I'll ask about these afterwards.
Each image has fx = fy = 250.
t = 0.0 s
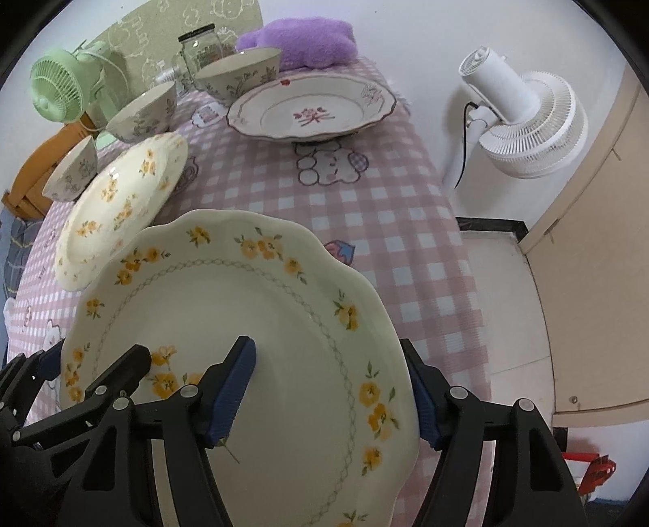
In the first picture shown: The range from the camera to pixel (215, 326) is 13 centimeters.
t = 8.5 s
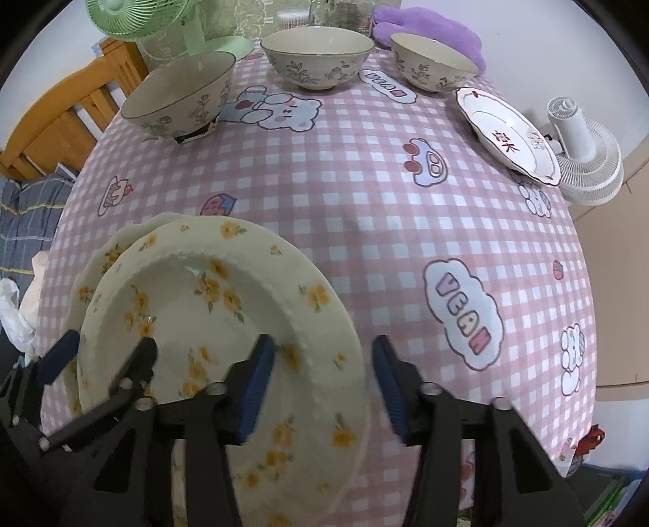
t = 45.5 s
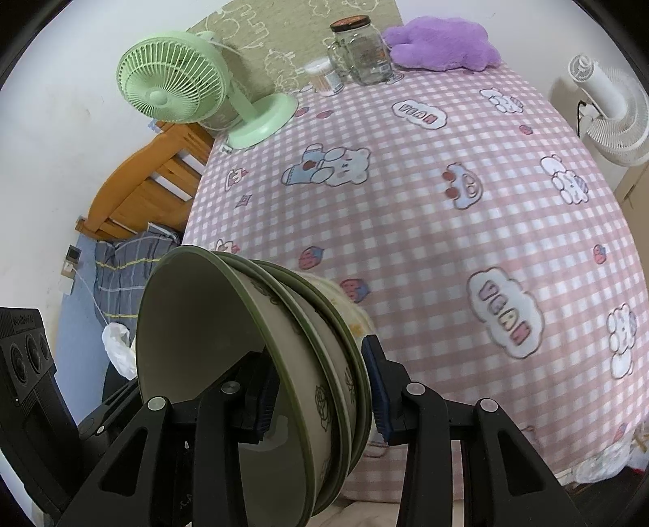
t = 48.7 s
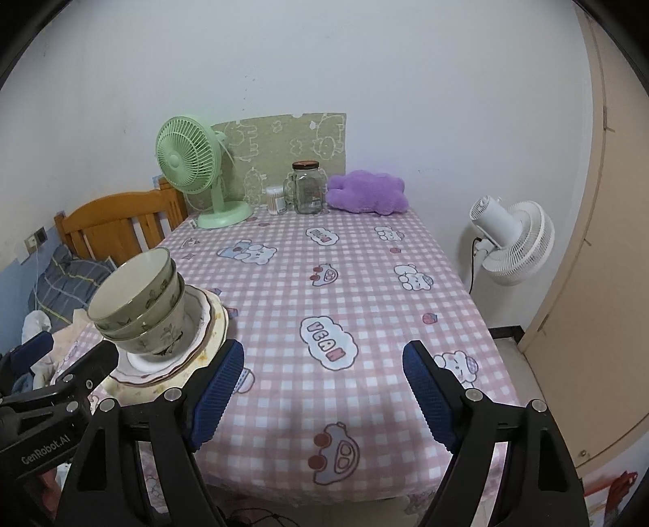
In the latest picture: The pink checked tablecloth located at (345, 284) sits 42 centimeters from the camera.
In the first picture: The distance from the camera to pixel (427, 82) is 42 centimeters.
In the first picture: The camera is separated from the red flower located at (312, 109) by 24 centimeters.
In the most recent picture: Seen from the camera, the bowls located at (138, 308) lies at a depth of 19 centimeters.
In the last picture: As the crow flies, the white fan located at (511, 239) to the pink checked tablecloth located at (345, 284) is 55 centimeters.
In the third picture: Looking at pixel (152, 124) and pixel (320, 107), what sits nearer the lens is pixel (320, 107).
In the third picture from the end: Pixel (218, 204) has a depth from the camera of 19 centimeters.
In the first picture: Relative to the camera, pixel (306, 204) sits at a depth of 19 centimeters.
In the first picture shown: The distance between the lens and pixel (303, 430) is 10 centimeters.
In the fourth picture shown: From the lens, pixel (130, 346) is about 20 centimeters away.
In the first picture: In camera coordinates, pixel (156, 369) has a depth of 12 centimeters.
